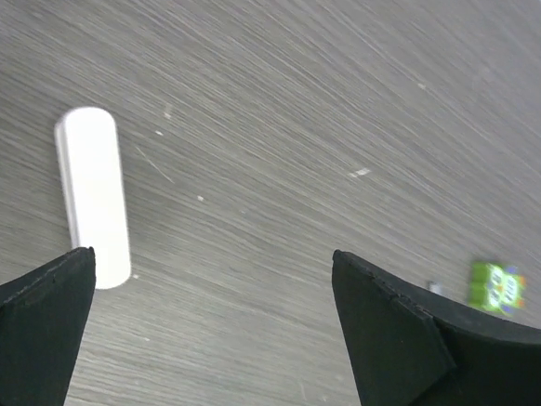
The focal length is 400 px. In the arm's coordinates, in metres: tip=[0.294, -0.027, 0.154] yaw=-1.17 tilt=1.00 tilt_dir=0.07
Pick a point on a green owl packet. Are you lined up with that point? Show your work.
Green owl packet: pixel (496, 281)
Where the gripper would land if it went straight down: (123, 245)
Error right in the image: about 0.392 m
Error up in the image: about -0.044 m
Image right, in the arm's axes = (cos(yaw), sin(yaw)) = (cos(-1.17), sin(-1.17)) = (0.390, -0.921)
Image up, in the arm's axes = (-sin(yaw), cos(yaw)) = (0.921, 0.390)
Move = error right * image right + error up * image up = 0.392 * (0.390, -0.921) + (-0.044) * (0.921, 0.390) = (0.112, -0.378) m
Target = tip + move = (0.294, -0.027) + (0.112, -0.378) = (0.406, -0.405) m
Distance to move = sqrt(0.112^2 + (-0.378)^2) = 0.394 m
Lined up (within 0.02 m)? 0.394 >= 0.02, so no
